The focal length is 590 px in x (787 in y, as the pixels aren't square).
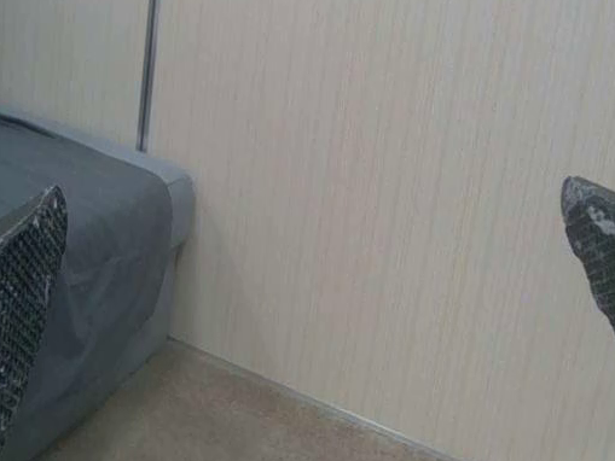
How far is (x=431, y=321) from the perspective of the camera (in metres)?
1.069

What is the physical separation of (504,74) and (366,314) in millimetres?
394

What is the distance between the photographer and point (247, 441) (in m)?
1.019

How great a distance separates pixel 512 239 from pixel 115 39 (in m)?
0.800

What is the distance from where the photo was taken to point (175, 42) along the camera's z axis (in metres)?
1.116

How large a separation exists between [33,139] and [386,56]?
0.651 metres

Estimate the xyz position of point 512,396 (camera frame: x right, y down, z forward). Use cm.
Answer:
(35.0, 21.3, 105.3)

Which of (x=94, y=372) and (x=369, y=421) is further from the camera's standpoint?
(x=369, y=421)

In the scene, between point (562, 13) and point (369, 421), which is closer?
point (562, 13)

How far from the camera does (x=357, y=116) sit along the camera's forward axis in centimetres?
104.1

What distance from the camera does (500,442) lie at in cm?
107.6

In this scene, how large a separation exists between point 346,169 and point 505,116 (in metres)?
0.273

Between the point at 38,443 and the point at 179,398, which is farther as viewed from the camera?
the point at 179,398

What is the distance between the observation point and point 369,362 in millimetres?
1118

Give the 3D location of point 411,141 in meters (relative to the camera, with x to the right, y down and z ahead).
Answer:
(0.176, -0.115, 1.022)

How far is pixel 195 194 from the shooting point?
1.159 meters

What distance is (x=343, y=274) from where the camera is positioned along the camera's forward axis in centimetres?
110.0

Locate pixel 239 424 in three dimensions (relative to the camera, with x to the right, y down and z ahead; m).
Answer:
(-0.122, 0.257, 1.052)

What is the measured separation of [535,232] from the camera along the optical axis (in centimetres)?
99.0

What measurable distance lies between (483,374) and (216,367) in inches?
19.76

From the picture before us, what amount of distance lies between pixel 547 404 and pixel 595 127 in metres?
0.357
